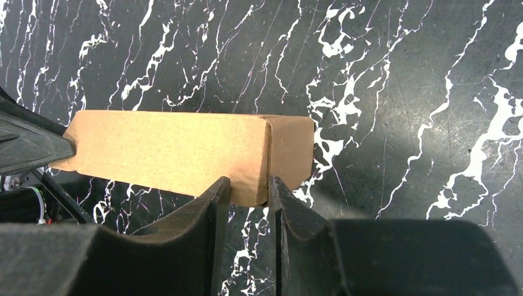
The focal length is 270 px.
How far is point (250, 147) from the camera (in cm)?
15.0
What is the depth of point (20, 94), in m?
0.447
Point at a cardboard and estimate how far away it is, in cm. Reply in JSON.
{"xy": [160, 150], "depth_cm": 17.6}
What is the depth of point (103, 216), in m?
0.360
